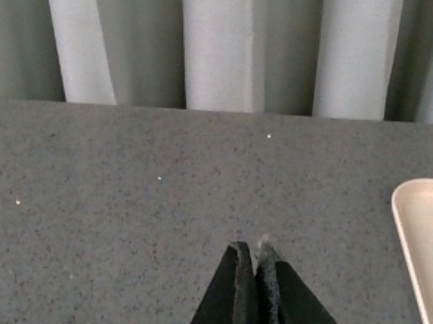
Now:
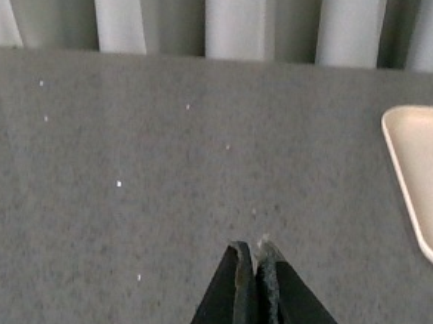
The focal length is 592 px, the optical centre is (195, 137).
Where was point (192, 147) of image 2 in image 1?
[162, 238]
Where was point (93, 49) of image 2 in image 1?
[57, 100]
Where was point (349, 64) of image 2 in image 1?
[352, 116]
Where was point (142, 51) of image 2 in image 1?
[112, 101]
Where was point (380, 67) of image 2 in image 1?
[388, 119]
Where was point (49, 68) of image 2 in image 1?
[4, 126]
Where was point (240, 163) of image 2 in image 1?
[218, 262]
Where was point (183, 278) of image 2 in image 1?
out of view
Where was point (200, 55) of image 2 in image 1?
[179, 106]
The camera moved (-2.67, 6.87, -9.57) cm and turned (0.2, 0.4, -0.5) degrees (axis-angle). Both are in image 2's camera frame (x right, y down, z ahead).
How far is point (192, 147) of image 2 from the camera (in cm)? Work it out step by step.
In image 1: (162, 238)
Lens distortion: small
With the camera's turn undone = (162, 238) rotated by (-0.2, -0.4, 0.5) degrees = (157, 240)
Disparity in y = 240 − 147 = 93 px
Pixels from centre = 240 − 137 = 103 px
Depth = (focal length × move down − pixels from centre × move ahead) ÷ disparity = (592 × 6.87 − 103 × (-9.57)) ÷ 93 = (4067.04 − (-985.71)) ÷ 93 = 5052.75 ÷ 93 = 54.3 cm
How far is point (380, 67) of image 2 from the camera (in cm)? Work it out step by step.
In image 1: (388, 119)
Lens distortion: small
With the camera's turn undone = (388, 119) rotated by (-0.2, -0.4, 0.5) degrees = (384, 123)
Disparity in y = 123 − 67 = 56 px
Pixels from centre = 123 − 137 = -14 px
Depth = (focal length × move down − pixels from centre × move ahead) ÷ disparity = (592 × 6.87 − (-14) × (-9.57)) ÷ 56 = (4067.04 − 133.98) ÷ 56 = 3933.06 ÷ 56 = 70.2 cm
